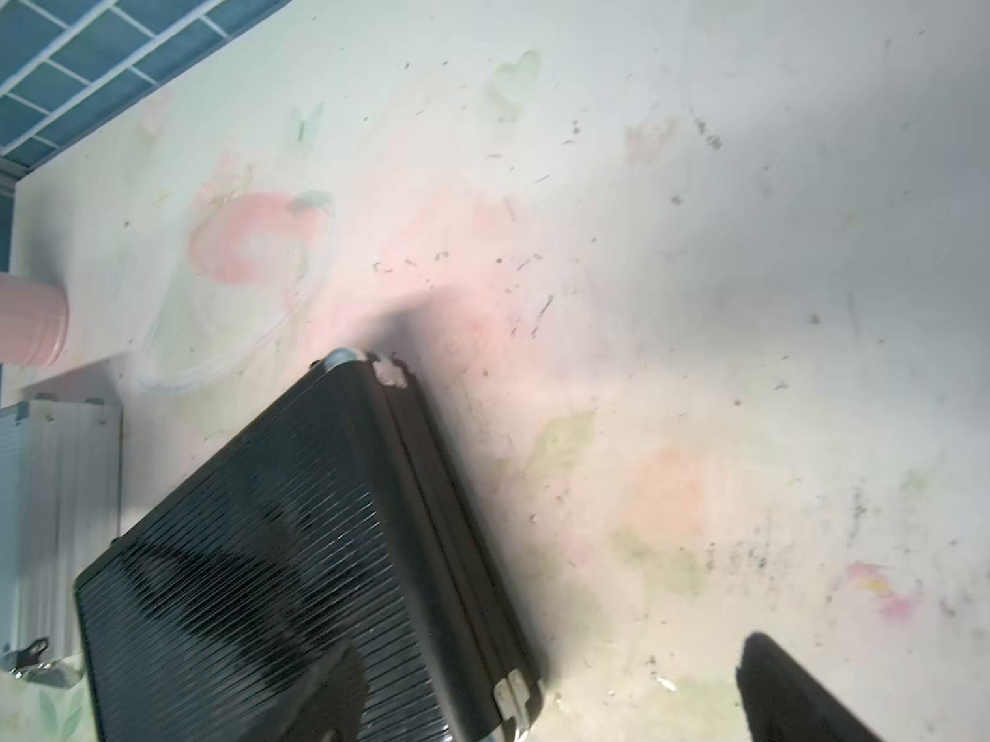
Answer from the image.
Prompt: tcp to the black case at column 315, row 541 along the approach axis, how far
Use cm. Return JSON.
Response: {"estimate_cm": 11.1}

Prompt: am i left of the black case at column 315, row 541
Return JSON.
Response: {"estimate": false}

